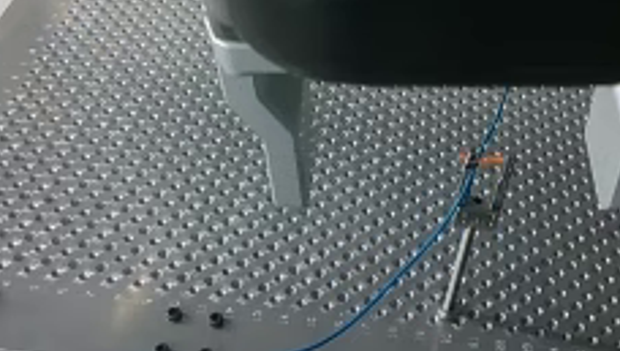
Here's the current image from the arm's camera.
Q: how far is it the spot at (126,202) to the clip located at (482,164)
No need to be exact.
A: 31 centimetres
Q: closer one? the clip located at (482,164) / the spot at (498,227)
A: The clip located at (482,164)
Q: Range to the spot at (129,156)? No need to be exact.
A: 72 centimetres
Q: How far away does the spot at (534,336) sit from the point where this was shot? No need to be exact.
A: 61 centimetres
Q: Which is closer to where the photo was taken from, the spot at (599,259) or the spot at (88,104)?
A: The spot at (599,259)
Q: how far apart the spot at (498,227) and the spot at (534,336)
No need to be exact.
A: 11 centimetres
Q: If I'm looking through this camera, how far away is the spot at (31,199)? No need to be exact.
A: 68 centimetres
